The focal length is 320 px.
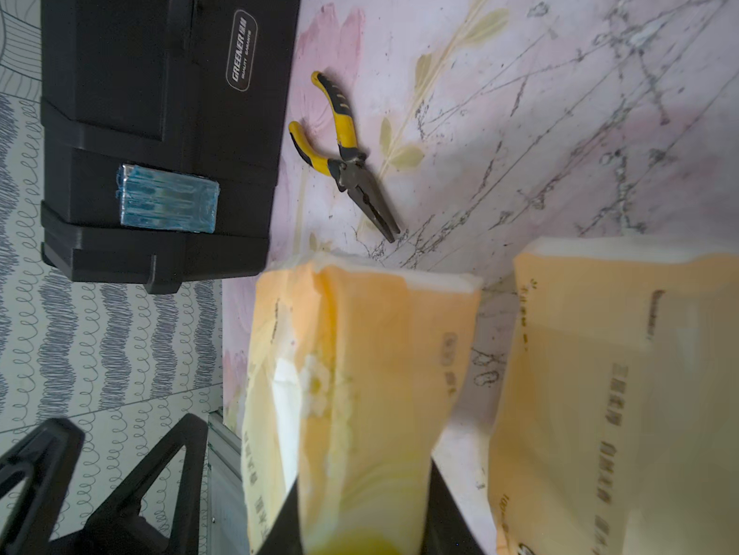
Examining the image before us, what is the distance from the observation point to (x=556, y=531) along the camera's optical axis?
11.1cm

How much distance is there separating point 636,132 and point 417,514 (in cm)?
16.0

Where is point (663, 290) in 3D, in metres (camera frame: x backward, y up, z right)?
(-0.092, -0.003, 0.084)

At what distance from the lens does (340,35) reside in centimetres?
26.8

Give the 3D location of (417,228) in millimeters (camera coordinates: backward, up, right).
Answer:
(-213, 31, 32)

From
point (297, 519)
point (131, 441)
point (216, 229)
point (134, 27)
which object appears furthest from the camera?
point (131, 441)

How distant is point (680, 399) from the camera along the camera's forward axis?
0.287 feet

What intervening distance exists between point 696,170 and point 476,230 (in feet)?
0.293

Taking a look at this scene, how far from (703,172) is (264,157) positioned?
1.052 ft

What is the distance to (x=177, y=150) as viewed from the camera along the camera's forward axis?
0.850 ft

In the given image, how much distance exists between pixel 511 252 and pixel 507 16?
11.9 centimetres

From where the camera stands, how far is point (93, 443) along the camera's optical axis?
399mm

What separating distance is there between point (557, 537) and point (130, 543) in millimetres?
207

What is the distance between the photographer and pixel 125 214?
0.248 m

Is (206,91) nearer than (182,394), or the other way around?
(206,91)

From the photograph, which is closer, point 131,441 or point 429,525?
point 429,525

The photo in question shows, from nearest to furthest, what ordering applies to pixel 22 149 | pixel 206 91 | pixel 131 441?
pixel 206 91
pixel 22 149
pixel 131 441

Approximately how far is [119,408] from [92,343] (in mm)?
89

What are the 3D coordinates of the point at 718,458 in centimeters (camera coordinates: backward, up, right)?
(-8.3, -4.3, 8.9)

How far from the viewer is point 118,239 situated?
25.0cm

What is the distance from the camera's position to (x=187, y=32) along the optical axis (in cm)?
24.3

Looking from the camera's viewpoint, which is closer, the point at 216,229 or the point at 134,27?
the point at 134,27

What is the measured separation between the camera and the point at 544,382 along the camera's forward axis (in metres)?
0.112
